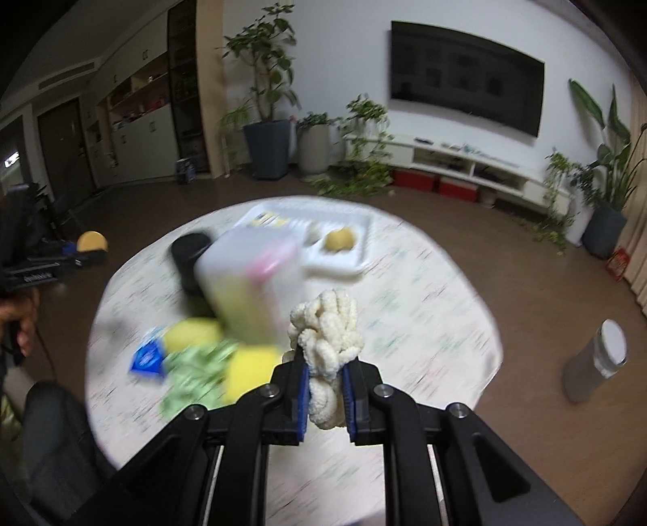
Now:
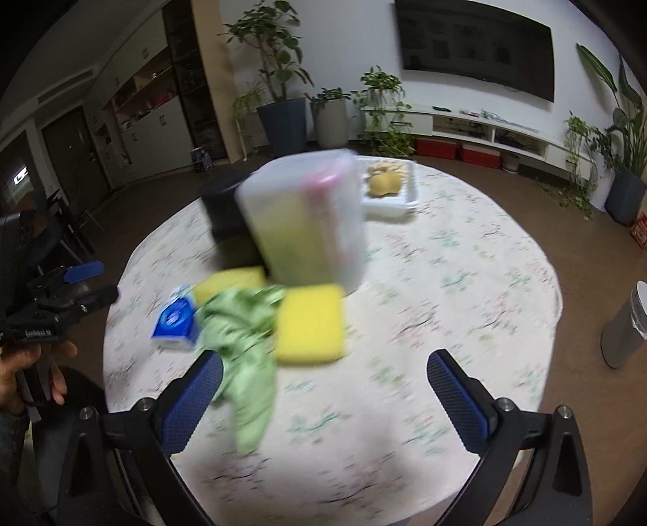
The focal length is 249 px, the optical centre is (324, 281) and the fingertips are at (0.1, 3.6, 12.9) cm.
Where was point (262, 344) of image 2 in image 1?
[215, 389]
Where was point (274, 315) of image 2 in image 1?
[225, 368]
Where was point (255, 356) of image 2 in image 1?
[208, 400]
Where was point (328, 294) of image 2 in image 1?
[265, 357]
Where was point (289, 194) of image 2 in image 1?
[237, 275]
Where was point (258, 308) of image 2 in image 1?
[211, 365]
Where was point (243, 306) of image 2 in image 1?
[200, 362]
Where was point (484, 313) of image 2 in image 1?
[408, 374]
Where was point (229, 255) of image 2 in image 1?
[194, 303]
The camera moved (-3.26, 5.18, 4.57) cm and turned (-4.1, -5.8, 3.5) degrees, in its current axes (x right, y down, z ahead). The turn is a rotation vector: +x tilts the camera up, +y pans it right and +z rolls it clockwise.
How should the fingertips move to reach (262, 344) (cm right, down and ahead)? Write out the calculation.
Same point in image 1: (215, 389)
Lens distortion: too large to triangulate
Estimated depth ≈ 18.6 cm
Right of the camera ≈ -4.8 cm
Down from the camera ≈ 4.9 cm
From the fingertips = (right, down, depth) − fingertips = (-4.8, 4.9, 18.6) − (0.1, 3.6, 12.9) = (-4.9, 1.3, 5.7) cm
Between the fingers? no
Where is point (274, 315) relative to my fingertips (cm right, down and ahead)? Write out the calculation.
Same point in image 1: (225, 368)
Lens distortion: too large to triangulate
Estimated depth ≈ 21.5 cm
Right of the camera = (x − centre x) × depth ÷ focal length = (274 − 324) × 21.5 ÷ 249 = -4.3 cm
Down from the camera = (y − centre y) × depth ÷ focal length = (315 − 281) × 21.5 ÷ 249 = 2.9 cm
From the fingertips = (right, down, depth) − fingertips = (-4.3, 2.9, 21.5) − (0.1, 3.6, 12.9) = (-4.4, -0.7, 8.6) cm
Between the fingers? no
